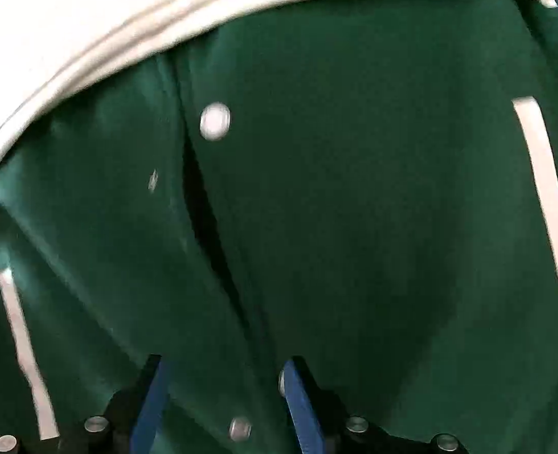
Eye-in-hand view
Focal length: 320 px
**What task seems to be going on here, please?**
Handling or folding clothing.

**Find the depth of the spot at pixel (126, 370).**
128 mm.

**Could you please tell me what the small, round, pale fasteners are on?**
They are on the front opening of the jacket.

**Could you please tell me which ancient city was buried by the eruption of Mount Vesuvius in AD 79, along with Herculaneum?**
Pompeii was buried by that eruption along with Herculaneum.

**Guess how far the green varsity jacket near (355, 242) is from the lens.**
123 mm.

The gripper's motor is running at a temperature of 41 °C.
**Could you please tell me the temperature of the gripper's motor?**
The gripper's motor is at 41 °C.

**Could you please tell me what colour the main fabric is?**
Dark green.

